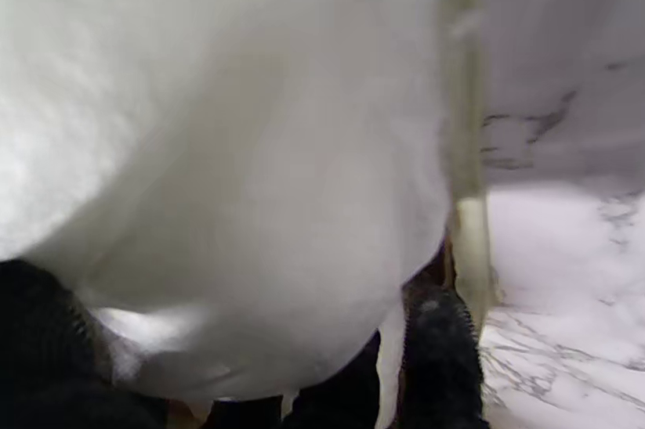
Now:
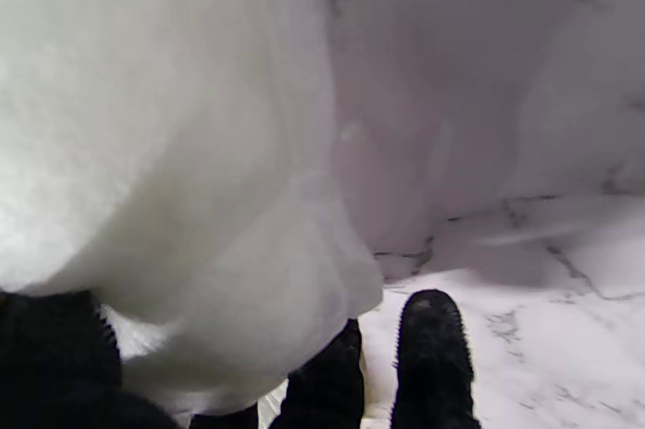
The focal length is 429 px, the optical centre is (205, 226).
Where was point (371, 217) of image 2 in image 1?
[501, 67]
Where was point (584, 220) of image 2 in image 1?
out of view
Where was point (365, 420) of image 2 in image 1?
hidden
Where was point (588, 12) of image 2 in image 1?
out of view
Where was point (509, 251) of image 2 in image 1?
out of view
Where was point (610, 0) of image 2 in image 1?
out of view
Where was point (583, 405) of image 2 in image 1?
out of view
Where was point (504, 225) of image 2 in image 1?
out of view
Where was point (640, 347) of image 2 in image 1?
out of view
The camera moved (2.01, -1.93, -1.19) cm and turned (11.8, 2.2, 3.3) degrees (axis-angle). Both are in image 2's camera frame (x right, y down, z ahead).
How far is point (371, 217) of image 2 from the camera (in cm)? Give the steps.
In image 1: (501, 67)
Lens distortion: small
With the camera's turn undone = (501, 67) rotated by (-11.8, -2.2, -3.3) degrees = (456, 149)
Disparity in x = 456 - 371 = 85 px
Pixels from centre = 456 - 205 = 251 px
Depth = (focal length * move right - pixels from centre * move ahead) / disparity = (429 * 2.01 - 251 * (-1.19)) / 85 = (862.29 - (-298.69)) / 85 = 1160.98 / 85 = 13.7 cm
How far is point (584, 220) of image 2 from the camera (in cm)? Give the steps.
In image 1: out of view, so can't triangulate
Depth by eye ~ 10.4 cm
